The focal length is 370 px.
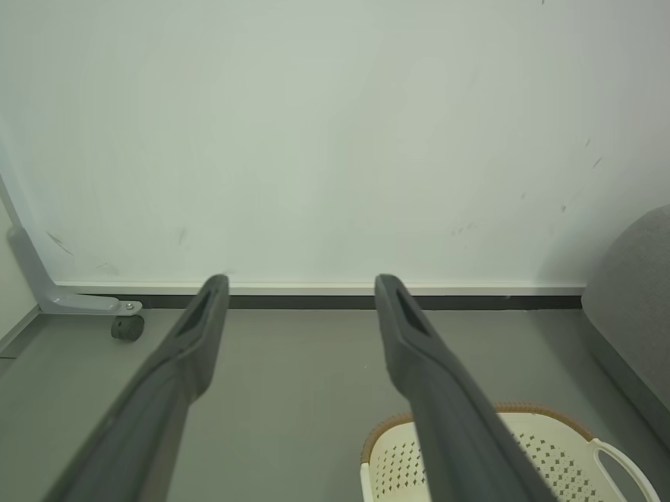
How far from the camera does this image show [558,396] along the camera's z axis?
669mm

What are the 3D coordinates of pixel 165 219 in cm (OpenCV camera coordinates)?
(-33.0, -6.2, 68.7)

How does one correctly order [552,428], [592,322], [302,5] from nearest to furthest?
[552,428]
[302,5]
[592,322]

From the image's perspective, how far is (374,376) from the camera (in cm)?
67.9

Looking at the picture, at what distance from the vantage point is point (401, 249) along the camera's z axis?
765mm

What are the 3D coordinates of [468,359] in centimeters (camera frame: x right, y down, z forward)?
(26.4, 21.6, 73.3)

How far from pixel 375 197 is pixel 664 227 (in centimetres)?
45.1

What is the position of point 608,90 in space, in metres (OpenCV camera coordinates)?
(0.459, -0.269, 0.650)

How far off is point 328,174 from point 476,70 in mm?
288

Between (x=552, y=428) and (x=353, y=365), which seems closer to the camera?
(x=552, y=428)

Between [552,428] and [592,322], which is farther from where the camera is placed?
[592,322]

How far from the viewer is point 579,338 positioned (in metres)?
0.796

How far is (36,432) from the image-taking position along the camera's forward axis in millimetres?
516

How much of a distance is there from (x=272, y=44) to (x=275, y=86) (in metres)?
0.060

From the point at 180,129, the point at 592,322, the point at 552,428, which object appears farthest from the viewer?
the point at 592,322

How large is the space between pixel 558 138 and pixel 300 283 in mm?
548

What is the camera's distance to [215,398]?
1.987 feet

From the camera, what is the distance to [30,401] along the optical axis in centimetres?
56.0

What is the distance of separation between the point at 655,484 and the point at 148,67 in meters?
1.011

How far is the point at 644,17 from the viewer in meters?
0.598

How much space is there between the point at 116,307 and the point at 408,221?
605 mm

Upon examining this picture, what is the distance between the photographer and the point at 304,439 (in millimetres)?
561
